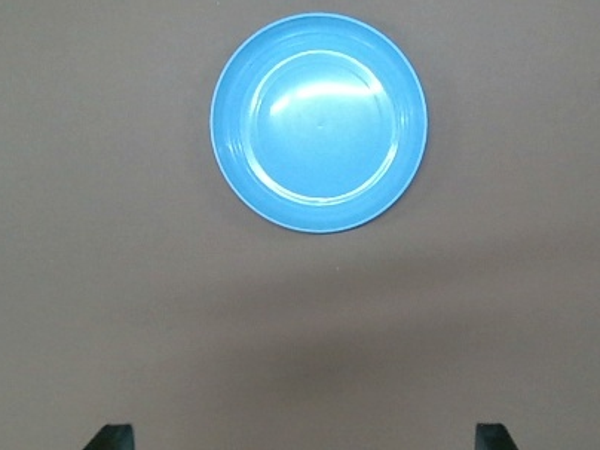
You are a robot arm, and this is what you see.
I need to know: is the point at column 36, row 66 over 10 inches from the camera?

yes

Please give distance of the point at column 43, row 236 from the blue plate at column 318, row 121.

approx. 11.5 inches

Depth reading at the blue plate at column 318, row 121?

approx. 21.2 inches

For this image, determine the depth of the point at column 121, row 281.

approx. 22.8 inches

distance from the point at column 568, row 337 to the point at column 186, row 219?

approx. 15.6 inches

